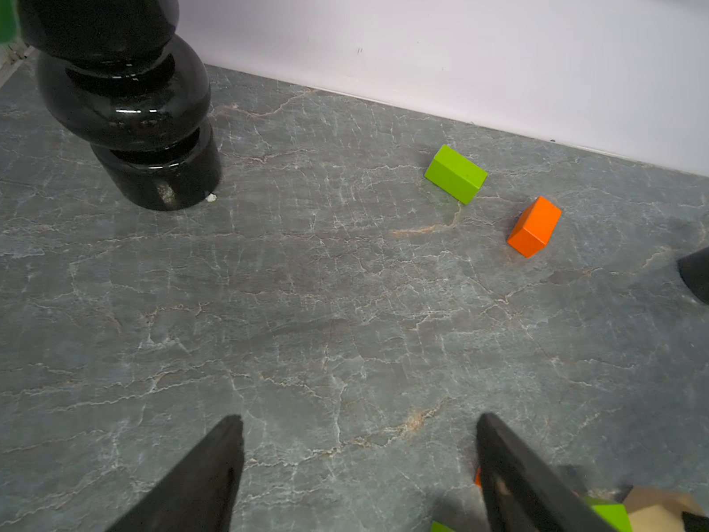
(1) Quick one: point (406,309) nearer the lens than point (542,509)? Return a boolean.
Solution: false
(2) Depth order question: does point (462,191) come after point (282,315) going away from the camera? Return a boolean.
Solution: true
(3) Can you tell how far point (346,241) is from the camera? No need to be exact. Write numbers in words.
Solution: thirty centimetres
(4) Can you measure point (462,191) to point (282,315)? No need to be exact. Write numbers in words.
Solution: twenty-four centimetres
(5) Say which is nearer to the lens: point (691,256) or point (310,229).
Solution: point (310,229)
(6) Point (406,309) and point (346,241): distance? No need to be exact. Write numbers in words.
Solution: eight centimetres
